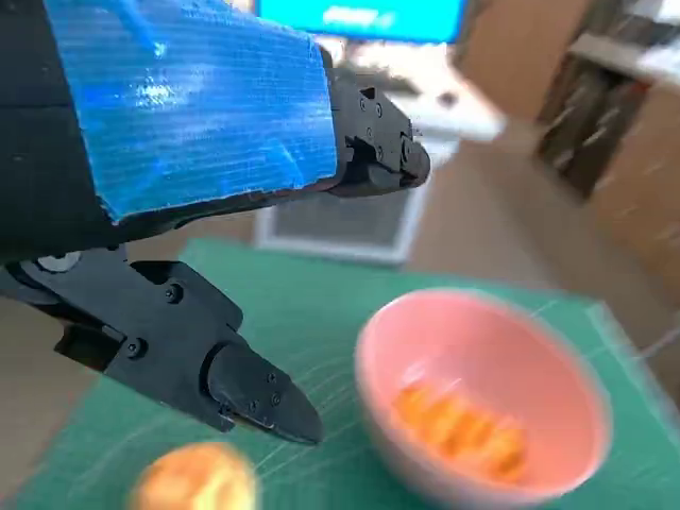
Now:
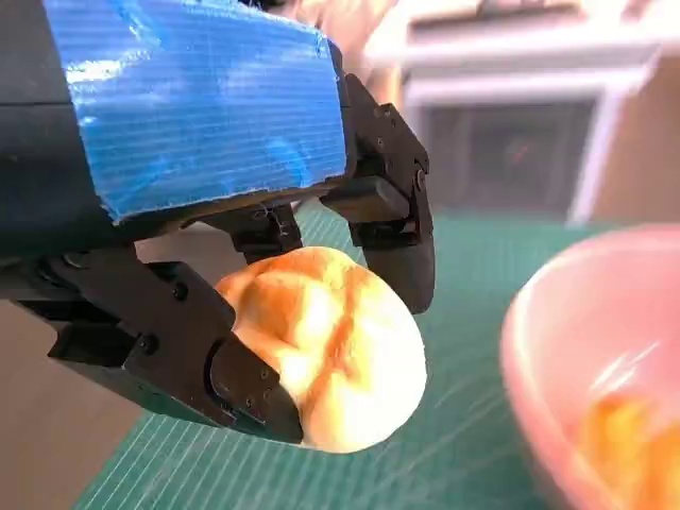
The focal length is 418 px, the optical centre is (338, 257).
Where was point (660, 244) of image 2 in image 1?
[440, 298]
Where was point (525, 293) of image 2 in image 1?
[370, 325]
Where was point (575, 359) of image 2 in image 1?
[393, 364]
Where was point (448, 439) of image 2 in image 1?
[316, 418]
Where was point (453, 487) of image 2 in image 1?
[319, 447]
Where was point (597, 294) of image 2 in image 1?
[408, 325]
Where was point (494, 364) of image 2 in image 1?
[344, 368]
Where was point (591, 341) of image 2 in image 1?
[402, 353]
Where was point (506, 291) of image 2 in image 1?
[352, 317]
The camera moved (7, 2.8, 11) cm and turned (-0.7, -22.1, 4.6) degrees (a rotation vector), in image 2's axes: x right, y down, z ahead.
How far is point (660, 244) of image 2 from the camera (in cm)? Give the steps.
In image 1: (440, 298)
Lens distortion: small
Without the rotation = (440, 298) rotated by (0.7, 22.1, -4.6) degrees = (643, 283)
Shift in y = 283 - 244 = 39 px
Pixels from centre = 283 - 257 = 26 px
Depth = (focal length * move down - pixels from centre * move ahead) / shift = (418 * 2.8 - 26 * 11) / 39 = (1170.4 - 286) / 39 = 884.4 / 39 = 22.7 cm
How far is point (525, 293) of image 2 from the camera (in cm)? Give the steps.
In image 1: (370, 325)
Lens distortion: small
Without the rotation = (370, 325) rotated by (0.7, 22.1, -4.6) degrees = (552, 317)
Shift in x = 552 - 525 = 27 px
Pixels from centre = 552 - 338 = 214 px
Depth = (focal length * move right - pixels from centre * move ahead) / shift = (418 * 7 - 214 * 11) / 27 = (2926 - 2354) / 27 = 572 / 27 = 21.2 cm
